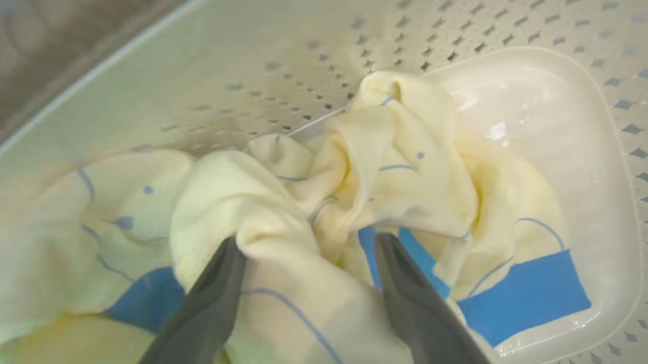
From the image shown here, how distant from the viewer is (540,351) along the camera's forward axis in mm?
168

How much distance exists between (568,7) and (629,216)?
96 mm

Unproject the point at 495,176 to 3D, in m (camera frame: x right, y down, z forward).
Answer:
(0.069, -0.002, 0.140)

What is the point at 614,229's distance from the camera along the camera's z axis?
15.8 centimetres

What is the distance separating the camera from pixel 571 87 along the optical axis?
0.150m

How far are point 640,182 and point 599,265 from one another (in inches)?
1.77

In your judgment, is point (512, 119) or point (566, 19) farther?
point (512, 119)

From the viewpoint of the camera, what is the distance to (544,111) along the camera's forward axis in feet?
0.516

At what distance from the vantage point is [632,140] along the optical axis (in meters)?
0.138

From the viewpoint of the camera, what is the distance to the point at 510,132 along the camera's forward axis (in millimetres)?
159

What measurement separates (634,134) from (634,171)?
1.8 cm

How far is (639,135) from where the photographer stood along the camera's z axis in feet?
0.438

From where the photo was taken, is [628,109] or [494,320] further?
[494,320]

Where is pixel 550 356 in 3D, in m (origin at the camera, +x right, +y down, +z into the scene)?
(0.114, 0.088, 0.166)

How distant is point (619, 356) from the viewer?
0.148 meters

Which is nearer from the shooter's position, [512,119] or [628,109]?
[628,109]

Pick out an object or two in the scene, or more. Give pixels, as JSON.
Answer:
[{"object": "basket", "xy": [480, 13]}, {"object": "clothes", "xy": [289, 196]}]

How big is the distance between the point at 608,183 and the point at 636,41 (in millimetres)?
66
